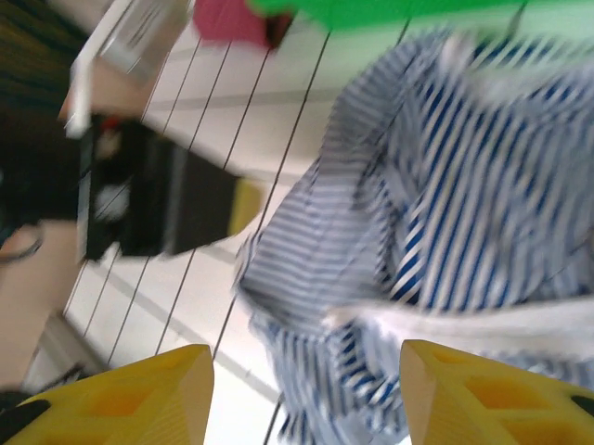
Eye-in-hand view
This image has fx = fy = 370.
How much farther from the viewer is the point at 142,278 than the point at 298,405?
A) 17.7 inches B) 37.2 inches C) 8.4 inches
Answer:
C) 8.4 inches
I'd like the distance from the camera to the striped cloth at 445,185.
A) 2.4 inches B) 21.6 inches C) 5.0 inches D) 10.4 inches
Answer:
D) 10.4 inches
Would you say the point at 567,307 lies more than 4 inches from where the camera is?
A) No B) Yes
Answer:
B) Yes
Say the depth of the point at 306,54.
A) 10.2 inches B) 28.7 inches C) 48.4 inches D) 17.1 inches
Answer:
D) 17.1 inches
